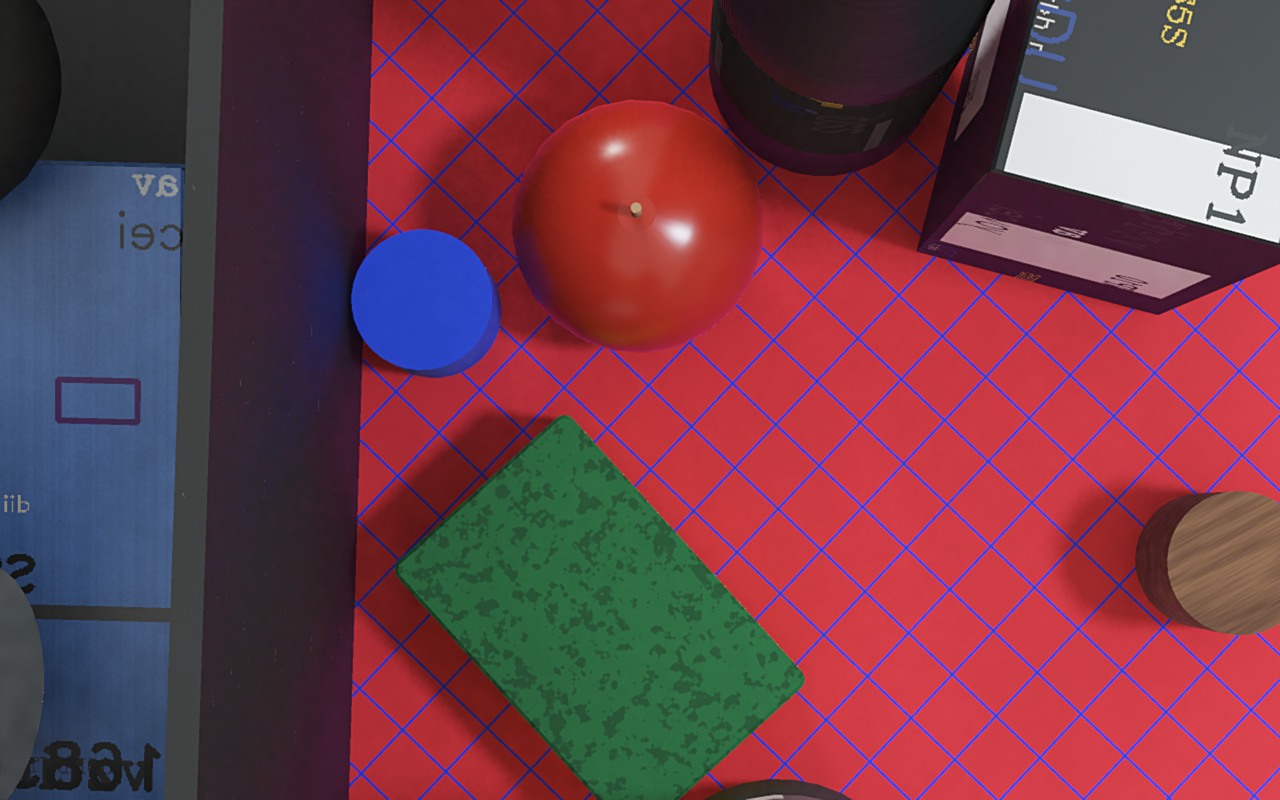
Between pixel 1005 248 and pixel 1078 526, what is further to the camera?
pixel 1078 526

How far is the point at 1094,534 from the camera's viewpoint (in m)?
0.670

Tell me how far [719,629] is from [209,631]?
20.4 cm

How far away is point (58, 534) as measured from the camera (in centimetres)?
59.8

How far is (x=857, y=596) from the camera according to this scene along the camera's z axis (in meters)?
0.670

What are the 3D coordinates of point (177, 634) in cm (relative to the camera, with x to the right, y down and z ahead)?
(-8.1, 4.1, 45.2)

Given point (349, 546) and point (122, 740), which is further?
point (349, 546)

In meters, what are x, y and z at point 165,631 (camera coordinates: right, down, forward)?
(-0.110, 0.054, 0.600)

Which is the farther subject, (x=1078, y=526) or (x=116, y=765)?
(x=1078, y=526)

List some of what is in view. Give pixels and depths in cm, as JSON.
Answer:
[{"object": "cylinder", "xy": [426, 304], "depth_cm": 63.8}]

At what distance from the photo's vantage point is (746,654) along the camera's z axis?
638 mm

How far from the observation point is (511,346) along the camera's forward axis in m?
0.674

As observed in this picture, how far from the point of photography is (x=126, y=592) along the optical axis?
599 millimetres

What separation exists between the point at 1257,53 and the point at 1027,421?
0.565ft

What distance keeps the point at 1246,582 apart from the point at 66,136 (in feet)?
1.054

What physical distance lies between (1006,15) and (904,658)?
6.97 inches

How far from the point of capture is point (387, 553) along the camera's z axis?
672 millimetres

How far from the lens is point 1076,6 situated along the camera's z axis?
0.519 metres
